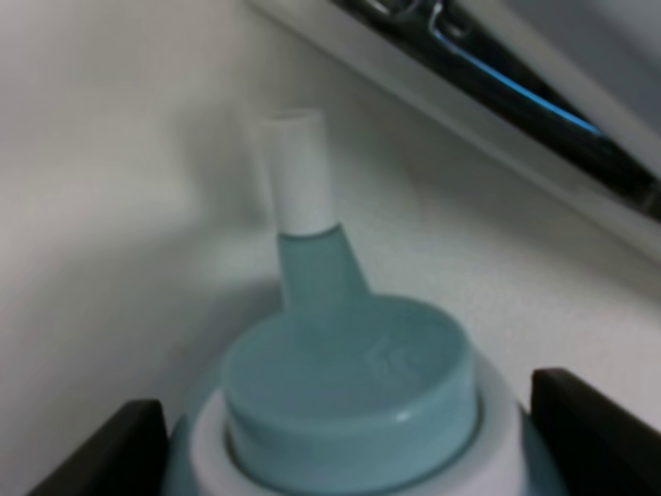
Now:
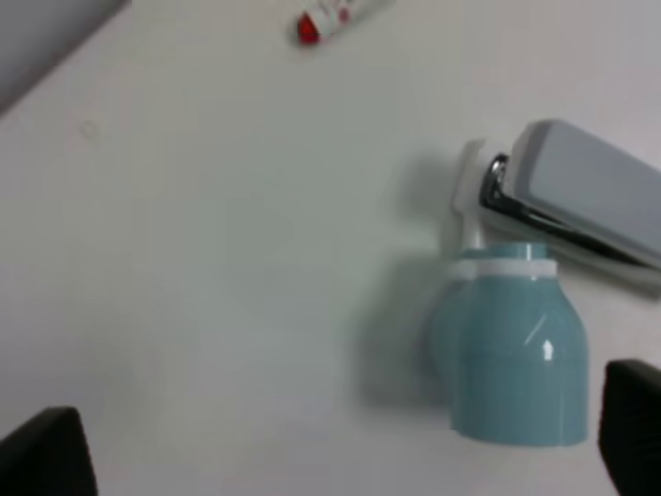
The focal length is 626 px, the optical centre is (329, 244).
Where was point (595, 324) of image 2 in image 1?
[611, 331]
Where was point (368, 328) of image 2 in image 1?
[50, 397]
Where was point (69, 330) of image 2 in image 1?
out of view
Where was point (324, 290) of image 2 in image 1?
out of view
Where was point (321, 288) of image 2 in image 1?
out of view
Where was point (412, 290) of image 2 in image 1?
[165, 289]
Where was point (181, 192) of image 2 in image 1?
out of view
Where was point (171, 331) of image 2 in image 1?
out of view
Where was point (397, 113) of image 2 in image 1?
out of view
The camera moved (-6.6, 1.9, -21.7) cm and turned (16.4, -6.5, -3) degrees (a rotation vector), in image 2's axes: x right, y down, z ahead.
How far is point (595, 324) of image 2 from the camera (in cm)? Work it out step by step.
Match in image 1: (611, 331)
Lens distortion: small
Corrected for the turn = (611, 331) rotated by (-16.4, 6.5, 3) degrees = (723, 559)
Shift in y = 559 - 324 = 235 px
Pixels from centre = 559 - 244 = 315 px
Depth = (focal length · move down - pixels from centre · move ahead) / shift = (626 · 1.9 - 315 · (-21.7)) / 235 = (1189.4 - (-6835.5)) / 235 = 8024.9 / 235 = 34.1 cm
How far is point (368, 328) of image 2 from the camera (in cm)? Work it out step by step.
Match in image 1: (50, 397)
Lens distortion: small
Corrected for the turn = (50, 397) rotated by (-16.4, 6.5, 3) degrees = (92, 580)
Shift in x = 92 - 368 = -276 px
Pixels from centre = 92 - 329 = -237 px
Depth = (focal length · move right - pixels from centre · move ahead) / shift = (626 · (-6.6) - (-237) · (-21.7)) / (-276) = (-4131.6 - 5142.9) / (-276) = -9274.5 / (-276) = 33.6 cm
